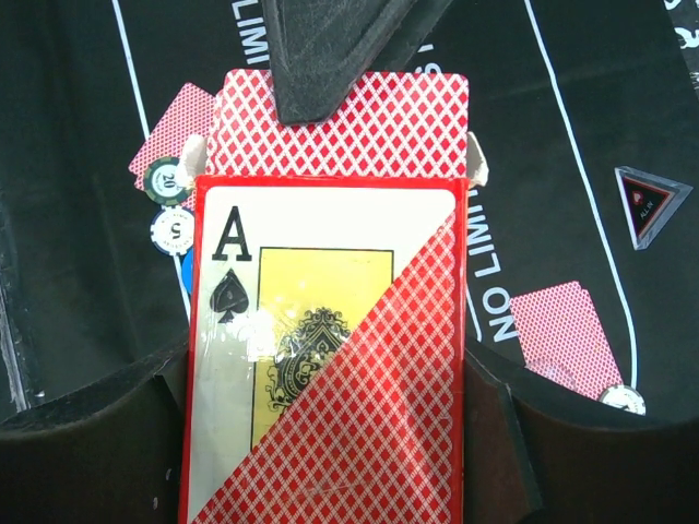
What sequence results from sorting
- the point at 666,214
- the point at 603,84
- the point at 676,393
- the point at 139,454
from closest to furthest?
1. the point at 139,454
2. the point at 666,214
3. the point at 676,393
4. the point at 603,84

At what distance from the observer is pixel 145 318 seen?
0.361 metres

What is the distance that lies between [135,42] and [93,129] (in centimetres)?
8.2

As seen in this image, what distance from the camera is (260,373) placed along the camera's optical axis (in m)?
0.107

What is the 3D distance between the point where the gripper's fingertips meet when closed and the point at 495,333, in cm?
26.9

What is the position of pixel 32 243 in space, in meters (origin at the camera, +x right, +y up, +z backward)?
(-0.249, 0.014, -0.359)

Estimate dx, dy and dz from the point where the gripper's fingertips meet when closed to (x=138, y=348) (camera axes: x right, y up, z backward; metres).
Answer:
(-0.156, -0.047, -0.209)

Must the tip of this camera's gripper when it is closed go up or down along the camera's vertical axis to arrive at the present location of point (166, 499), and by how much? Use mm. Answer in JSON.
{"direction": "down", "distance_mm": 27}

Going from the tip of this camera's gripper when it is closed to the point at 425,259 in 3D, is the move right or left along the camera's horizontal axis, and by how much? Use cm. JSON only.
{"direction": "right", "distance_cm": 2.5}

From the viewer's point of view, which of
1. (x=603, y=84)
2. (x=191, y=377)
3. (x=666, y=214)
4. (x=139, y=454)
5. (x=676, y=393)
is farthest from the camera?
(x=603, y=84)

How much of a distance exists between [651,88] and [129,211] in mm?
456

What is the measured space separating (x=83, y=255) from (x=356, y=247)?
32.9 cm

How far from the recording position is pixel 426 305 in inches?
4.25

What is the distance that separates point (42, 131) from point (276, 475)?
38.4 cm

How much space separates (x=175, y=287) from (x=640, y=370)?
15.03 inches

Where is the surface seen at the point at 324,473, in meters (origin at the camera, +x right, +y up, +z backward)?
(-0.006, -0.047, -0.104)

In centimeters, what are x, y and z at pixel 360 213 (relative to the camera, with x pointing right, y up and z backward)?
(0.3, 1.1, -11.1)

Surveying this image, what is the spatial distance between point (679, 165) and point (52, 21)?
544 mm

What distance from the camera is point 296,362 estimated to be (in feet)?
0.351

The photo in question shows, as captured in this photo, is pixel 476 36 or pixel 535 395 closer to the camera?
pixel 535 395

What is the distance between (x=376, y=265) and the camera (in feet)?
0.359

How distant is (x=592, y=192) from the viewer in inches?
15.97

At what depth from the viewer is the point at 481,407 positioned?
0.310 feet

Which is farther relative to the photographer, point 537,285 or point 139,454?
point 537,285

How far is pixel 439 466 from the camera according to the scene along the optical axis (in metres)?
0.105

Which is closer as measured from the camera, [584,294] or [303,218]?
[303,218]

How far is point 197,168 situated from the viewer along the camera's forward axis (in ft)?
0.386
